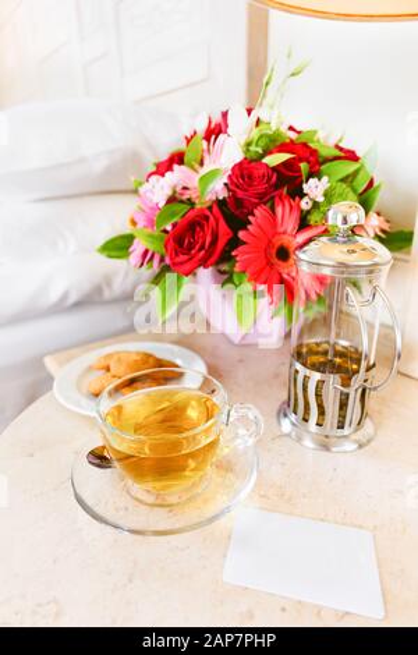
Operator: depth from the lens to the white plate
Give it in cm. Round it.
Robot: 68 centimetres
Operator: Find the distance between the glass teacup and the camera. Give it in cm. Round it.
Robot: 54 centimetres
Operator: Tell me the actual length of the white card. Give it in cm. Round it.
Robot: 10 centimetres
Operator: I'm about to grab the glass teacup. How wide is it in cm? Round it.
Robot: 10 centimetres
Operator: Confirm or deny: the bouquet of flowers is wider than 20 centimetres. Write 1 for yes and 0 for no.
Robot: 1
